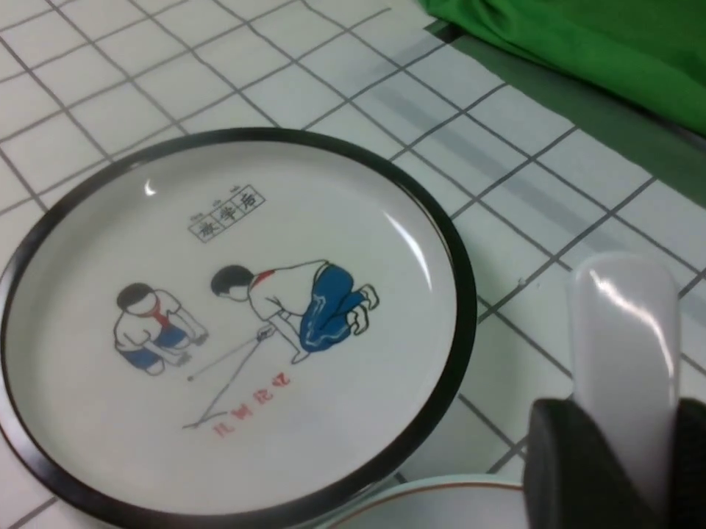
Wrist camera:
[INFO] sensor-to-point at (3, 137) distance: 359 mm
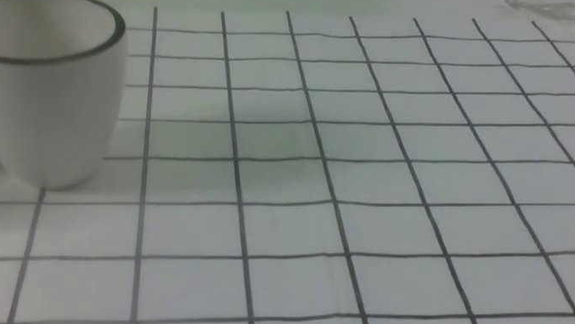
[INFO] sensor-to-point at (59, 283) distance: 326 mm
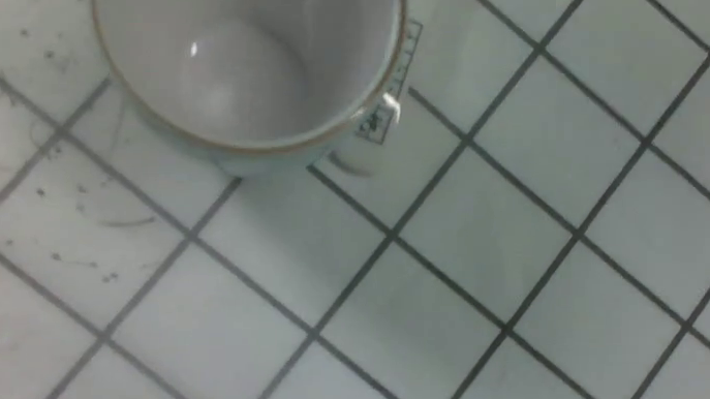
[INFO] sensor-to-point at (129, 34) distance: 243 mm
